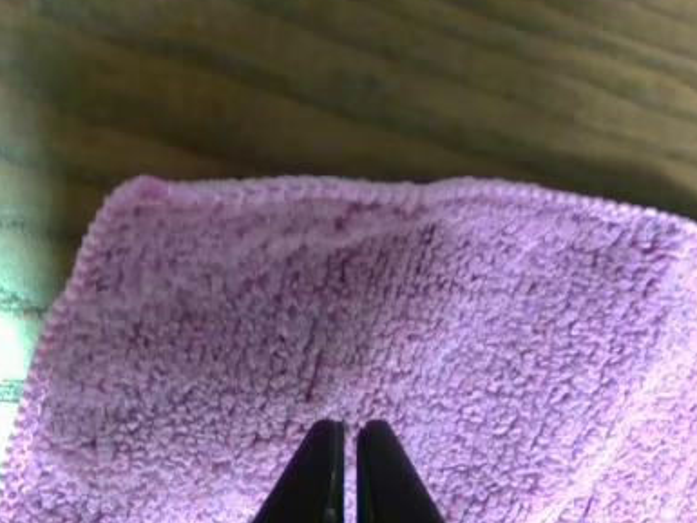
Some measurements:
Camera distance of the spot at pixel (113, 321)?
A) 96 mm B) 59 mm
A
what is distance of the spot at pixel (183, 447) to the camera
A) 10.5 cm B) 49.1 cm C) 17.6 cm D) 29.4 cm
A
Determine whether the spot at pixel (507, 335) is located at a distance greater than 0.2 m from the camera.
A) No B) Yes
A
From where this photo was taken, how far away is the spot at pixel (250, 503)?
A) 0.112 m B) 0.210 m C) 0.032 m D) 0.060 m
A
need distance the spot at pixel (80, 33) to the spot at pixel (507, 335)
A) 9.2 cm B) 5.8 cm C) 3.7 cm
A
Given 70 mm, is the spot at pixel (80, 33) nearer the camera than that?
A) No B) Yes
A
